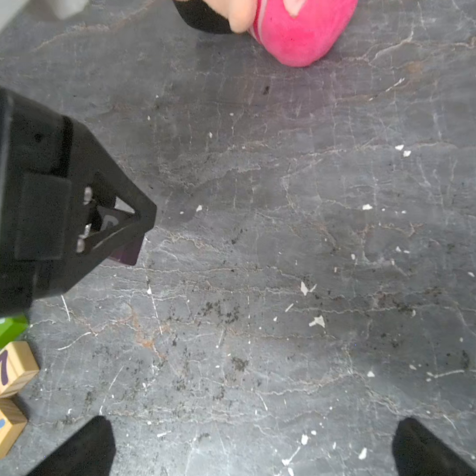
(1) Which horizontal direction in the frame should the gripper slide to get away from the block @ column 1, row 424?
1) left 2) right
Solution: 2
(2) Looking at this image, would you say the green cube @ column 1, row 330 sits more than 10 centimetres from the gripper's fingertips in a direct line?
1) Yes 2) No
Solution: 1
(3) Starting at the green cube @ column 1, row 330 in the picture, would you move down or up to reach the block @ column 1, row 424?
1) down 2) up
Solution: 1
